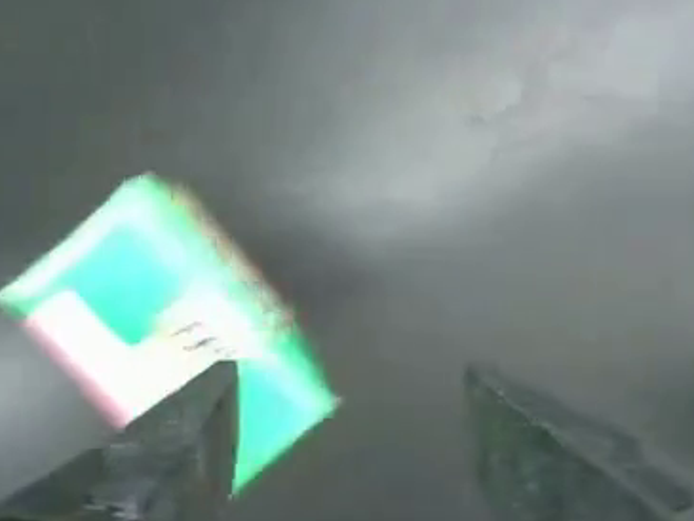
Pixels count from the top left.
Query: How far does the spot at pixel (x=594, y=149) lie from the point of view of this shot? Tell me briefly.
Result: Close to 29.2 cm.
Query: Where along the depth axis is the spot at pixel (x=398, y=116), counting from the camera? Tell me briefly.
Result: Around 27.2 cm.
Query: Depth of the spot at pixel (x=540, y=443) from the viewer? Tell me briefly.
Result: The camera is 8.0 cm from the spot at pixel (x=540, y=443).
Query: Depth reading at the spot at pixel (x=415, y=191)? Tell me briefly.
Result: 27.7 cm.
